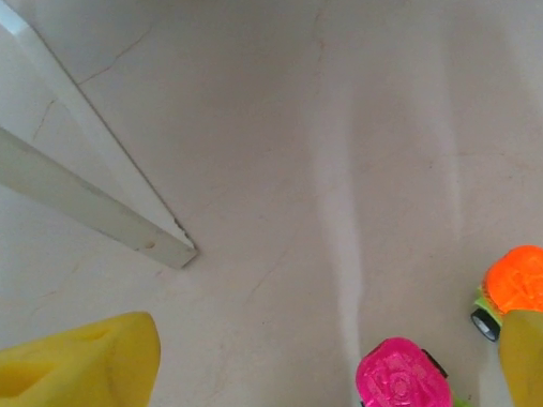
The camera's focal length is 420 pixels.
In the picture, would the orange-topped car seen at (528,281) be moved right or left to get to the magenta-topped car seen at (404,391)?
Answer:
left
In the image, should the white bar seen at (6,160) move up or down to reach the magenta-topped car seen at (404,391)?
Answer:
down
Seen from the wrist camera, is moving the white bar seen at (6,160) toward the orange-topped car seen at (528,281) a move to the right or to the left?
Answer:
right
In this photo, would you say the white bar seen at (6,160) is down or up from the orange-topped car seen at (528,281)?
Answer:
up
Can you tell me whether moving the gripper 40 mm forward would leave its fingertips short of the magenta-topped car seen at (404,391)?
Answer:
no
